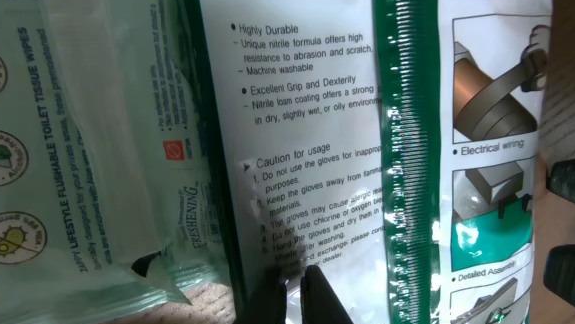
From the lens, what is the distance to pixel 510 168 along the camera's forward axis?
111mm

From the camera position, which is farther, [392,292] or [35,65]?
[392,292]

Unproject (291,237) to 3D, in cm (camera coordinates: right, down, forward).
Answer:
(0.1, 2.3, 9.7)

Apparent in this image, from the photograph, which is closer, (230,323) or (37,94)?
(37,94)

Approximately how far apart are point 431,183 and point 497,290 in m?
0.06

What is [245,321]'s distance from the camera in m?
0.06

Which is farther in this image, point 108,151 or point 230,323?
point 230,323

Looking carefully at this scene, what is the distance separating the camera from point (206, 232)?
95mm

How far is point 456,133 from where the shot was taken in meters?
0.10

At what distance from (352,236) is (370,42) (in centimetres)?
6.1

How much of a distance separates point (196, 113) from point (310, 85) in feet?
0.11

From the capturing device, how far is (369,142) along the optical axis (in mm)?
102

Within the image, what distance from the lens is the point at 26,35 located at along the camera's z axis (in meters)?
0.08

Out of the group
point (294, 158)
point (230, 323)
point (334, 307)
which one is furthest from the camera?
point (230, 323)

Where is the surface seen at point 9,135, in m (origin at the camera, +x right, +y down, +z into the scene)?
(-0.067, -0.006, 0.078)

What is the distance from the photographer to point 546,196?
0.503 ft

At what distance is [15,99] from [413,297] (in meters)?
0.13

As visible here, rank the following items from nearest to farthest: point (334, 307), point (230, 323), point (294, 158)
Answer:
point (334, 307) → point (294, 158) → point (230, 323)

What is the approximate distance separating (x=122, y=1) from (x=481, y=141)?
0.11 metres

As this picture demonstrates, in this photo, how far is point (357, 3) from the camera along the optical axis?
0.306 ft

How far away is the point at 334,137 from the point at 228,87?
0.03 meters

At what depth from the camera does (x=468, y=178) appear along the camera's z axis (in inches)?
4.28

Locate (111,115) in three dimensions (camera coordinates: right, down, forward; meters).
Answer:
(-0.046, -0.012, 0.085)
